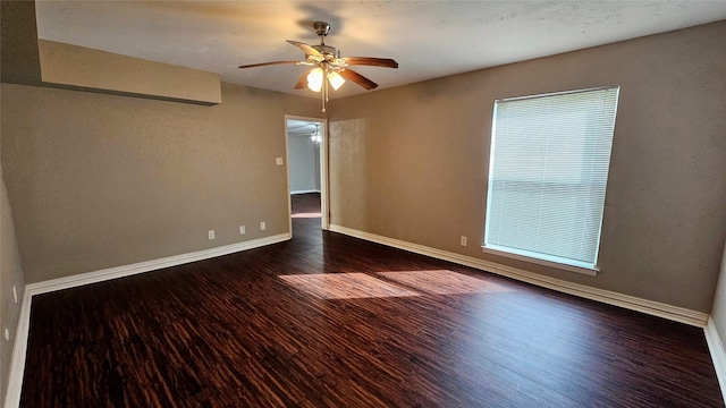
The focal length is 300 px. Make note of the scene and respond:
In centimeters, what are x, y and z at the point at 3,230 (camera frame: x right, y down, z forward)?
(-257, 19, 212)

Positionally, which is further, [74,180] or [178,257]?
[178,257]

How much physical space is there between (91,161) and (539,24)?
441 cm

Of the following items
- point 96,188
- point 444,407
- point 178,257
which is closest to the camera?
point 444,407

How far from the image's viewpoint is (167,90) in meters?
3.24

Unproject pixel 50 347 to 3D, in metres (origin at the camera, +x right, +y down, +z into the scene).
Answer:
(-2.26, 1.04, 2.14)

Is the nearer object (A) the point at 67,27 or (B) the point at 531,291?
(A) the point at 67,27

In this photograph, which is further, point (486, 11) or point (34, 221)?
point (34, 221)

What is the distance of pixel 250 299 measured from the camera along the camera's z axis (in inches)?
114

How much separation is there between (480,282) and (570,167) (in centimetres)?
150

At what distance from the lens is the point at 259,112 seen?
439 centimetres

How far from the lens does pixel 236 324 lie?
247 centimetres

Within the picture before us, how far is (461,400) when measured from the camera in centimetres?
170

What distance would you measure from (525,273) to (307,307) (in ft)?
7.93

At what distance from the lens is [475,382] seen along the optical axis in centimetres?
184

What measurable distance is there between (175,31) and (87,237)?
2415mm

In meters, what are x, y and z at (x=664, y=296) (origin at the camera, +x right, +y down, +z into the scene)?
(2.61, 0.80, 2.57)

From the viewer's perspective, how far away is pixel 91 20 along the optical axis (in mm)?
2199

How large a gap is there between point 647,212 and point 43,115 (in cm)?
563

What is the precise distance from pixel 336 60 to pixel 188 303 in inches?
101

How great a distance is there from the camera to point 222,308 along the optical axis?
107 inches

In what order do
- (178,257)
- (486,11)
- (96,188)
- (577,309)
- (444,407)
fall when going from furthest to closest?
(178,257)
(96,188)
(577,309)
(486,11)
(444,407)

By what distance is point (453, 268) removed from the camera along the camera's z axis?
374cm
